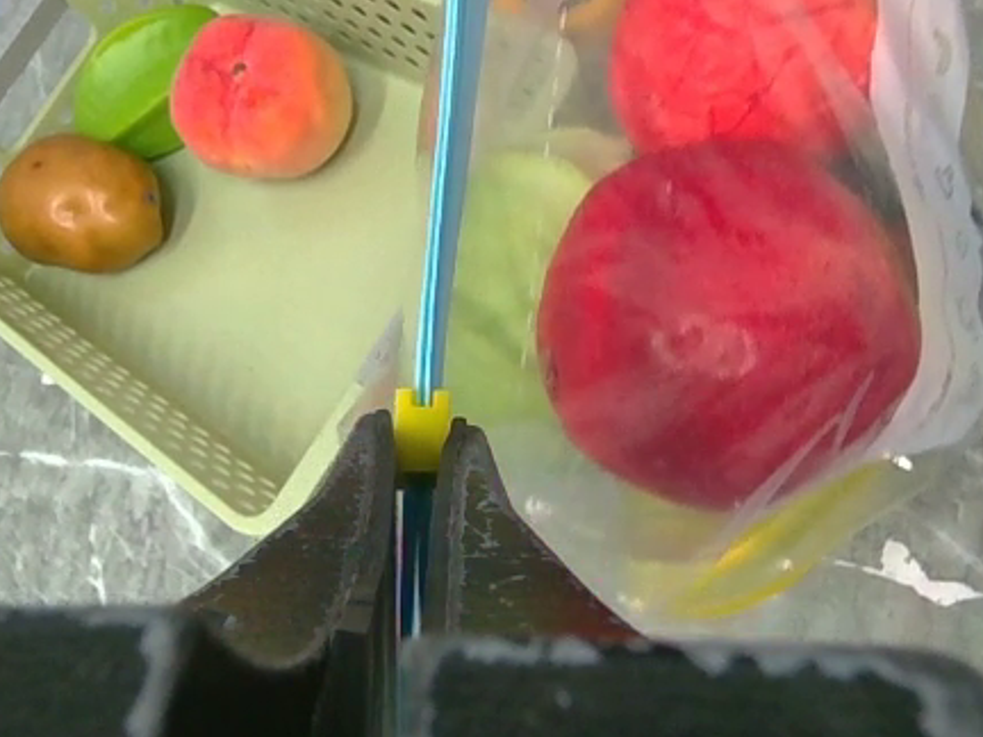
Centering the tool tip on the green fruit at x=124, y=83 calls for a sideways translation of 6.7 inches left.
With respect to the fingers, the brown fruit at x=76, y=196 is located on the left.
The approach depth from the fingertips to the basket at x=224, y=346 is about 8.1 inches.
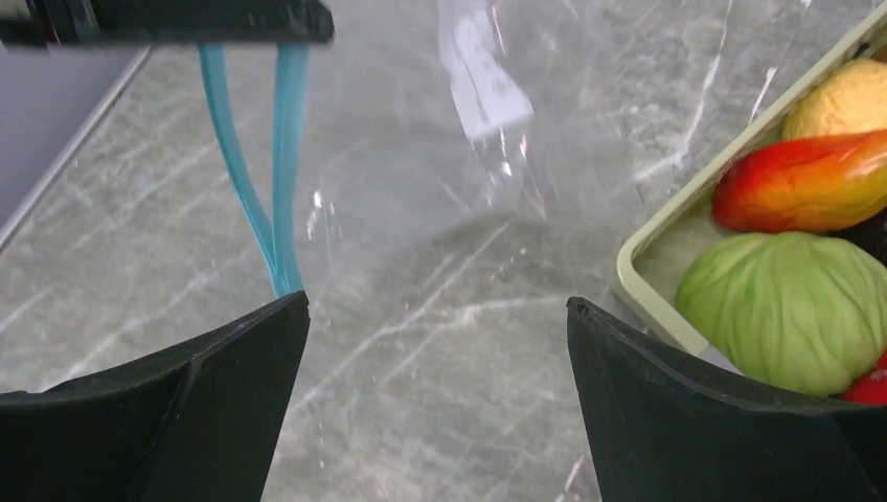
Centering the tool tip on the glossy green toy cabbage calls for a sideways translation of 6.6 inches right.
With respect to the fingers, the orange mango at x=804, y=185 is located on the right.
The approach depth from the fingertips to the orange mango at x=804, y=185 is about 3.8 inches.
